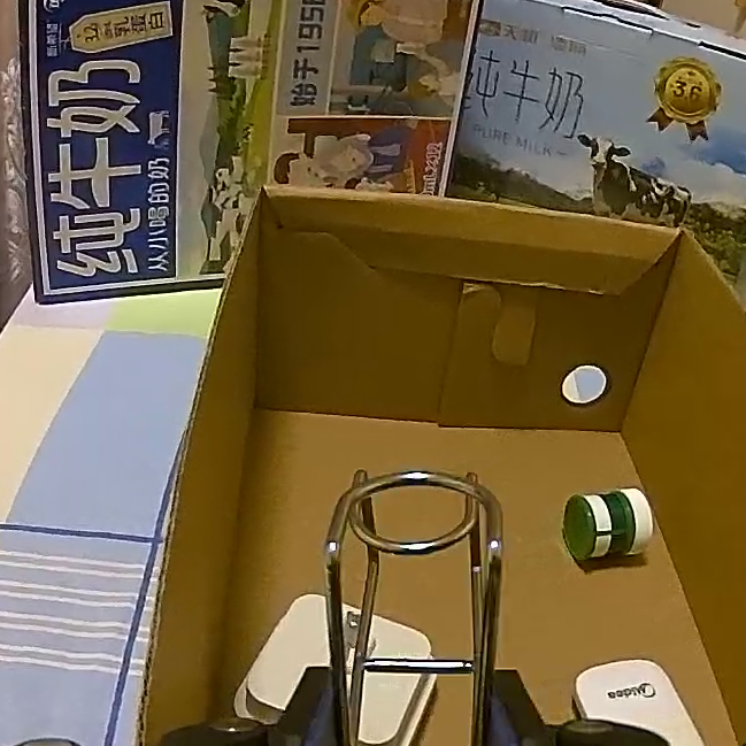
Suppose the image is cut in two down the middle and only the right piece is saved. Is the green-and-white jar in the saved piece?
yes

Taking x to grow rightward, would the offset dx = x_centre - x_object for the green-and-white jar be positive or negative?
negative

